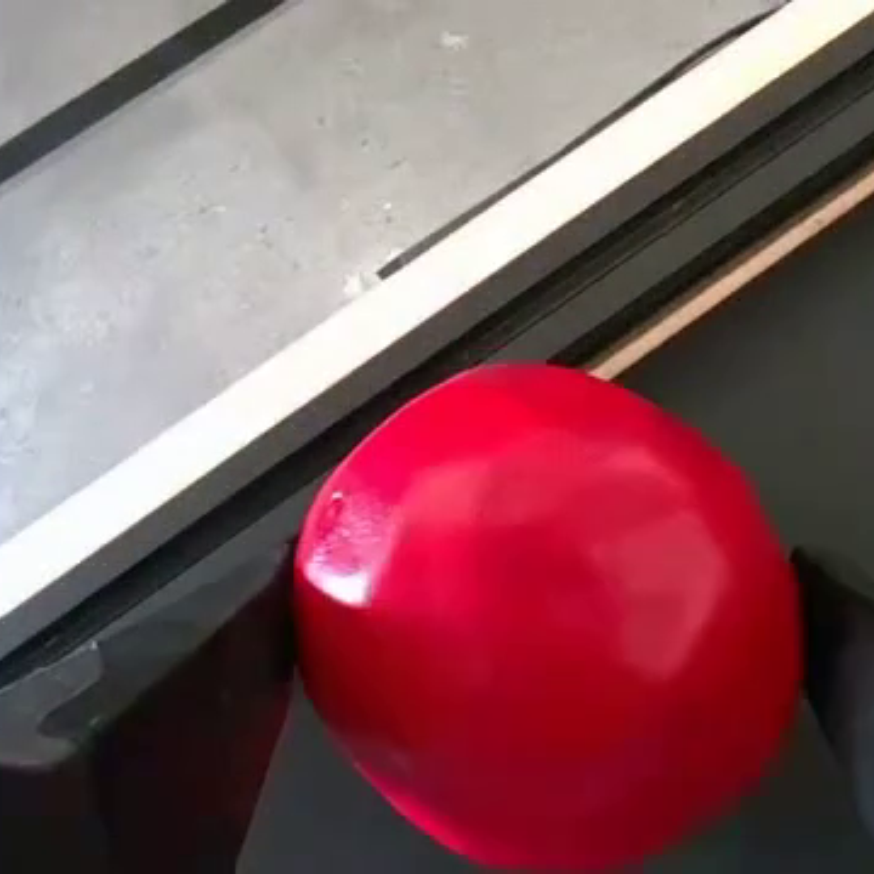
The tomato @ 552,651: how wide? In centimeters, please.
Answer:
5.8cm
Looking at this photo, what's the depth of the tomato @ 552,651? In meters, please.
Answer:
Around 0.084m.
